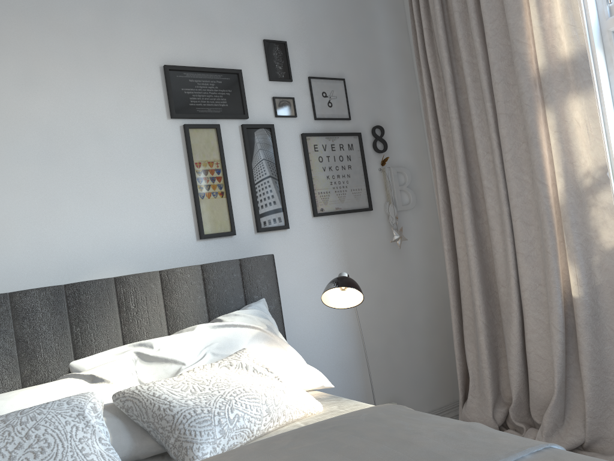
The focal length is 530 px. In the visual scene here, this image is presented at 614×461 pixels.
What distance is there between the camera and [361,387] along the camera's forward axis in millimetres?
2655

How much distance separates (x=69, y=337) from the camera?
1845mm

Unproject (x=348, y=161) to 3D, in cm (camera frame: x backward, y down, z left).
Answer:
(-275, -41, -22)

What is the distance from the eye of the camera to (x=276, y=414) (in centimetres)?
151

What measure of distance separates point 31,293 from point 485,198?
75.0 inches

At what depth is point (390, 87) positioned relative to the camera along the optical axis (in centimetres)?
297

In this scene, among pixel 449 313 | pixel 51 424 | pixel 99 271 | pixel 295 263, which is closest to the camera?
pixel 51 424

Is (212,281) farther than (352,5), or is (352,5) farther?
(352,5)

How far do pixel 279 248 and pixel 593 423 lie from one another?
1502mm

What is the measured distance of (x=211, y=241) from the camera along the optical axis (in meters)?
2.32

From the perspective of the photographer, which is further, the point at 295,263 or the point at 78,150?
the point at 295,263

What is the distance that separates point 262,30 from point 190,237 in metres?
1.08

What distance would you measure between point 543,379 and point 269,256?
1.28 meters

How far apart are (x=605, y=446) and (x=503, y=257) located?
2.81ft

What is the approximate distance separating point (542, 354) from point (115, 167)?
194 centimetres

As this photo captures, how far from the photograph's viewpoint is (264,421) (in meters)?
1.48

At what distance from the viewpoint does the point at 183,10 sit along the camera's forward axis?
237 cm

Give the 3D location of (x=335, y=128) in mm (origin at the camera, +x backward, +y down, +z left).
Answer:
(-2739, -577, -147)

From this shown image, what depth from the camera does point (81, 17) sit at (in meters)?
2.13

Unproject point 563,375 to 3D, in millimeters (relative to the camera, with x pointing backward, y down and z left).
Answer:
(-2154, 547, -1039)

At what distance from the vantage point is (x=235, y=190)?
241cm

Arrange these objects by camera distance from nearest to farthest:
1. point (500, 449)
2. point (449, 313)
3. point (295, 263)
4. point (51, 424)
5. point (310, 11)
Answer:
point (500, 449) → point (51, 424) → point (295, 263) → point (310, 11) → point (449, 313)

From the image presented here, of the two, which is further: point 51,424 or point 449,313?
point 449,313
